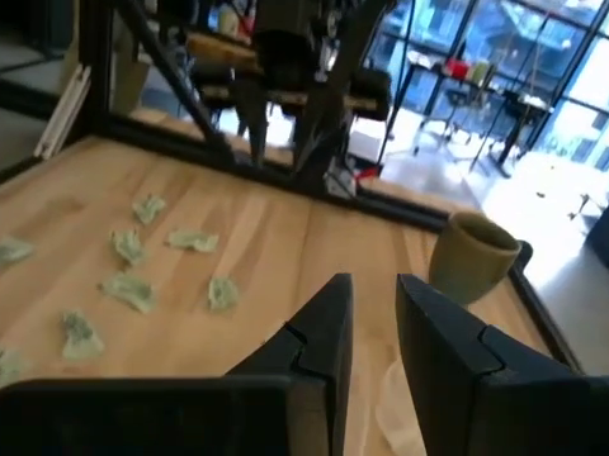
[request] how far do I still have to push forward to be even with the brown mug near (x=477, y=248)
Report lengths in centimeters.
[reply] 36.8
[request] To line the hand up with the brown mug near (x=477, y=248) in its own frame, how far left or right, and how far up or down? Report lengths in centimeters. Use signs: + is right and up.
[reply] (+15.0, -14.9)
